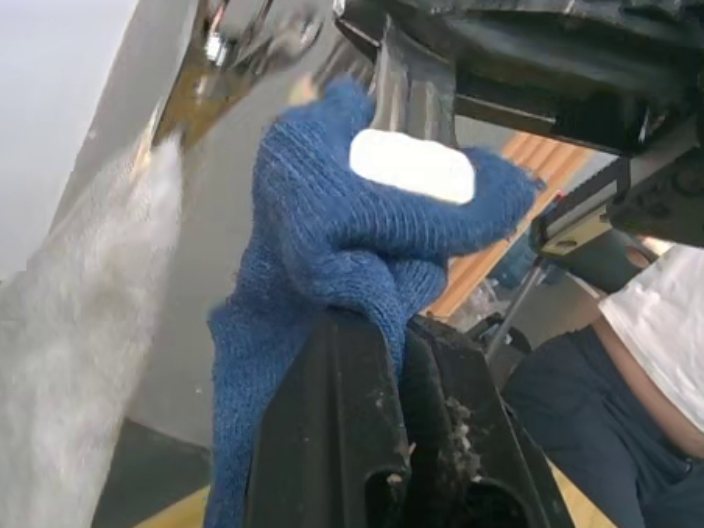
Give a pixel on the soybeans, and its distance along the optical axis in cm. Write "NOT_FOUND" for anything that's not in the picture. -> NOT_FOUND
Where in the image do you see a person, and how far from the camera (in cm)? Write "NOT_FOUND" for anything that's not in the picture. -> 700,373, 88cm
